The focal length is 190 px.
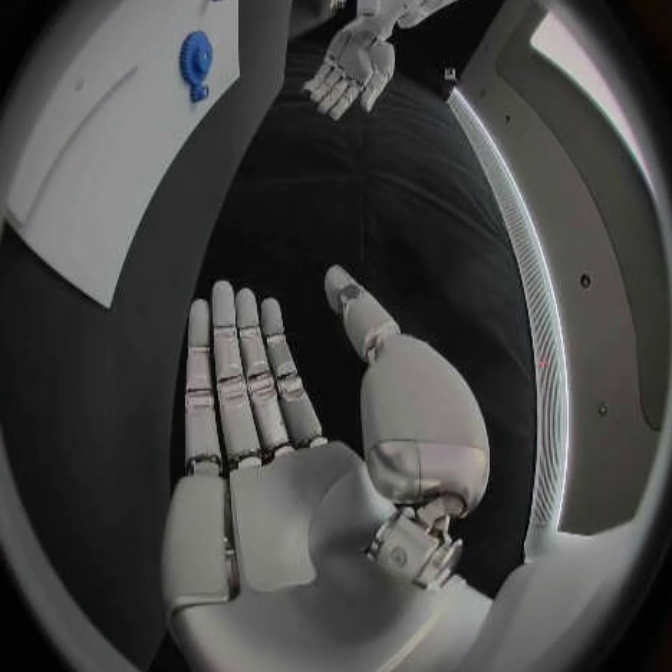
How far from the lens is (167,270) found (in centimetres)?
21.0

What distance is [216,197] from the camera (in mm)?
309

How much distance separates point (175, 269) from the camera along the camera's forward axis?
230 mm

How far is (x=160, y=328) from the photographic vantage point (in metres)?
0.206

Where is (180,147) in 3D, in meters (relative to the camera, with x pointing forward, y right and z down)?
(0.156, -0.206, -0.203)

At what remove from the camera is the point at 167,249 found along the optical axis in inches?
7.82

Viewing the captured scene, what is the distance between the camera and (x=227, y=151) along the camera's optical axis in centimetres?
29.4

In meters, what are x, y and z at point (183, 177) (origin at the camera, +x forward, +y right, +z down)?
(0.188, -0.220, -0.185)

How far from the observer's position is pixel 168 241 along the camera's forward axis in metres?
0.199

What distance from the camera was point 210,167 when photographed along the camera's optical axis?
0.828ft

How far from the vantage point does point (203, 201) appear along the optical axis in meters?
0.264

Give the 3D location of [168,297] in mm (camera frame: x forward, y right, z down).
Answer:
(223, -253, -46)
